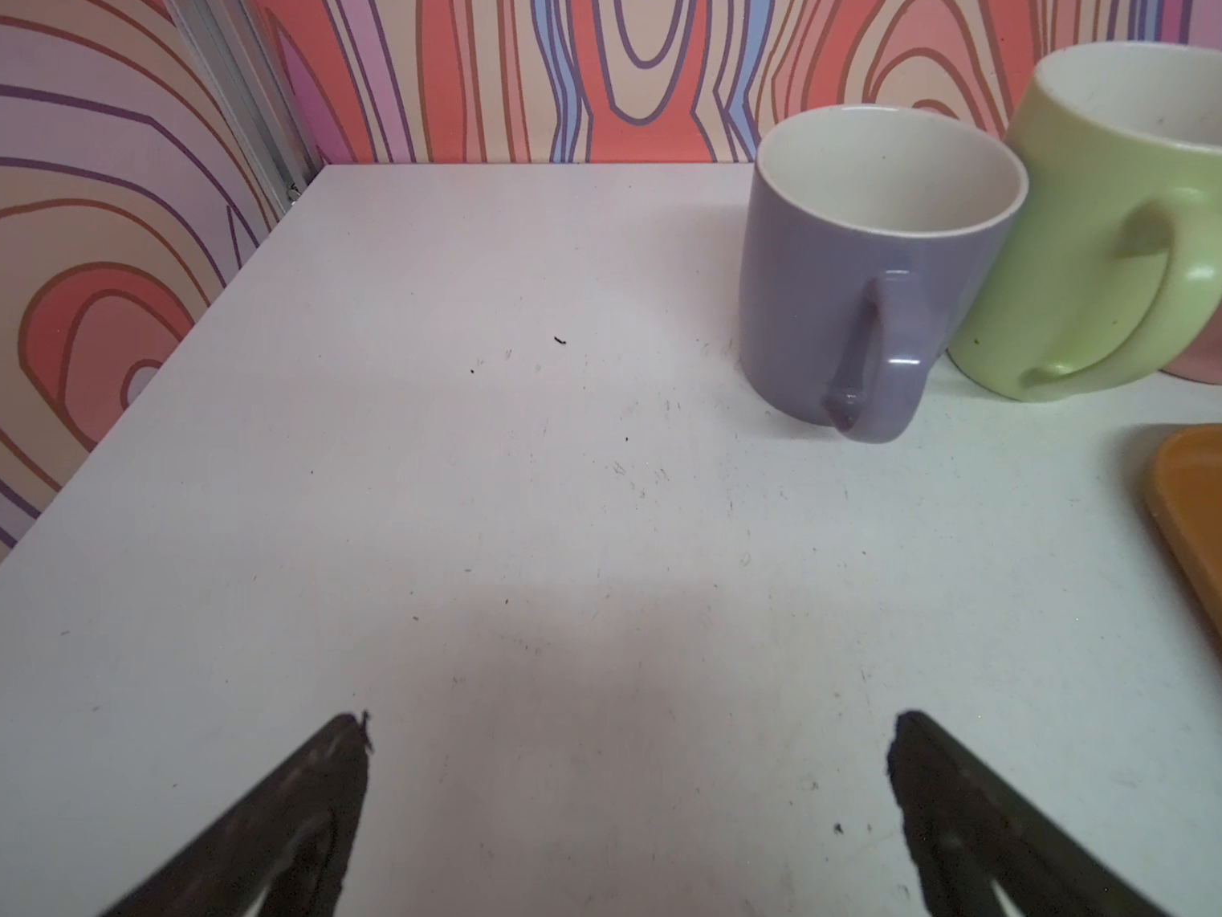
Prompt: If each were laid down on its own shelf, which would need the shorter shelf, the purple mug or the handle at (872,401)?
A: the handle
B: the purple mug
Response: A

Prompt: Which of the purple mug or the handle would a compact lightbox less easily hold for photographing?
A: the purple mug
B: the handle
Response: A

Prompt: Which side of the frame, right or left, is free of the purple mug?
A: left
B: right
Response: A

